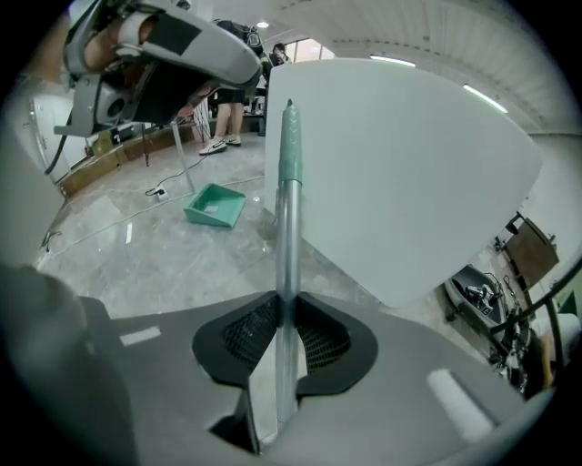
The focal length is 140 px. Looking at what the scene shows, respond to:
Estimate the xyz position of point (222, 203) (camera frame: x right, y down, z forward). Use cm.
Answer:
(-36.4, -14.8, 68.5)

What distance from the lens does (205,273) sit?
16.20 inches

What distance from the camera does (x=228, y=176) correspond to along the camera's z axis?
93.2 cm

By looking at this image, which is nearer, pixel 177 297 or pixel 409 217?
pixel 409 217

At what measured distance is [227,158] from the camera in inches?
47.35

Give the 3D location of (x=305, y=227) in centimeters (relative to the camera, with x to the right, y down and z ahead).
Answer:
(5.9, -1.1, 53.5)

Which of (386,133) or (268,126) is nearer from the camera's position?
(386,133)

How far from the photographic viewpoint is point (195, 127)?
1703 mm

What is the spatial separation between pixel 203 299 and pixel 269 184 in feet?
1.725

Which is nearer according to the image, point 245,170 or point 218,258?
point 218,258

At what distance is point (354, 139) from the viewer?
0.268 meters

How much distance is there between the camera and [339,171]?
0.334 meters

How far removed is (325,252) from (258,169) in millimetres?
892

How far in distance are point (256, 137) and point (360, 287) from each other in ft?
8.328

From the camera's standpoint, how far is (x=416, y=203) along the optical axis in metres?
0.231

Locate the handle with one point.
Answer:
[287, 209]

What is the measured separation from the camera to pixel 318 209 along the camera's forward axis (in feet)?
1.468

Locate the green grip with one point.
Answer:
[289,146]

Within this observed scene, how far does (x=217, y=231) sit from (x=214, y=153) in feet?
4.108
